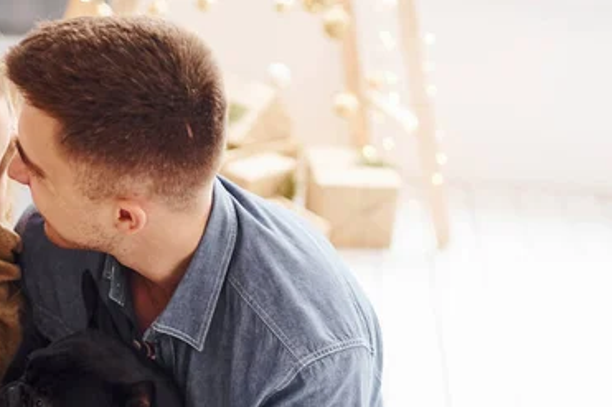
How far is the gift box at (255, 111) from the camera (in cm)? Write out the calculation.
Opposite edges: (259, 82), (259, 145)
Physical size ~ 18.6 cm
Size in the image = 145 - 82 = 63 px
Focal length ~ 1040 px
Depth = focal length * physical size / size in the image = 1040 * 18.6 / 63 = 307.0 cm
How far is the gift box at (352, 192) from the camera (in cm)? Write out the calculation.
Opposite edges: (350, 148), (350, 249)
Physical size ~ 29.3 cm
Size in the image = 249 - 148 = 101 px
Depth = focal length * physical size / size in the image = 1040 * 29.3 / 101 = 301.7 cm
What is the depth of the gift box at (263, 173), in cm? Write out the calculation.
Opposite edges: (221, 172), (296, 173)
Physical size ~ 21.1 cm
Size in the image = sqrt((296 - 221)**2 + (173 - 172)**2) = 75 px
Depth = focal length * physical size / size in the image = 1040 * 21.1 / 75 = 292.6 cm
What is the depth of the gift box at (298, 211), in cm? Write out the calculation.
Opposite edges: (271, 198), (329, 236)
Physical size ~ 19.5 cm
Size in the image = sqrt((329 - 271)**2 + (236 - 198)**2) = 69 px
Depth = focal length * physical size / size in the image = 1040 * 19.5 / 69 = 293.9 cm
